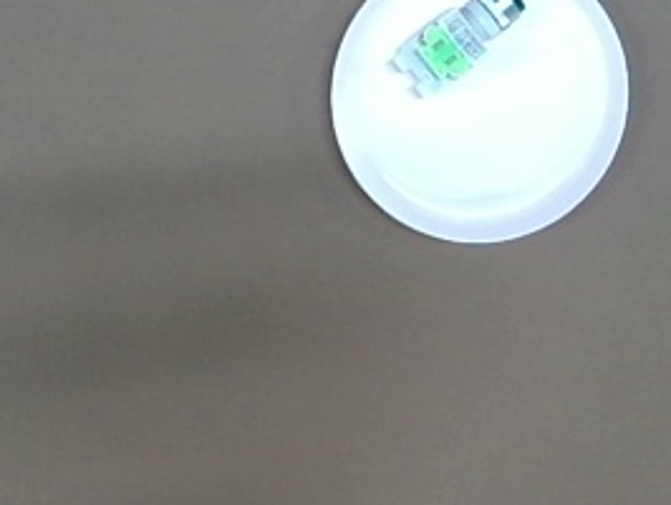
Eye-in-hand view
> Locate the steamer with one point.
no steamer in this image
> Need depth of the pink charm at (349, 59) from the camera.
not in frame
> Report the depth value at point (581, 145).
~24.3 inches
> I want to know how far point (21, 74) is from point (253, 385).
~10.0 inches
